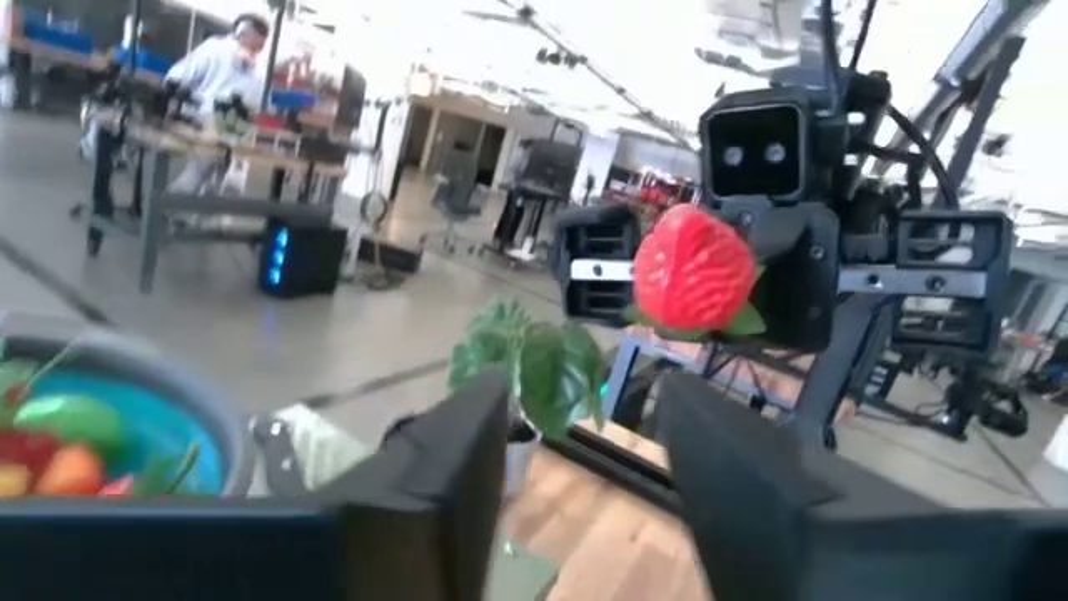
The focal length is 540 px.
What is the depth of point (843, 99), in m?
0.270
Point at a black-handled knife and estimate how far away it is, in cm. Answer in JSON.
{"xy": [272, 434], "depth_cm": 35.8}
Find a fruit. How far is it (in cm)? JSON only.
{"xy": [72, 476], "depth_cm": 20.8}
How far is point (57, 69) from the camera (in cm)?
403.3
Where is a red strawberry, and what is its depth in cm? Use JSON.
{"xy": [695, 267], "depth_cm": 14.2}
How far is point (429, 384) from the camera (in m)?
3.013
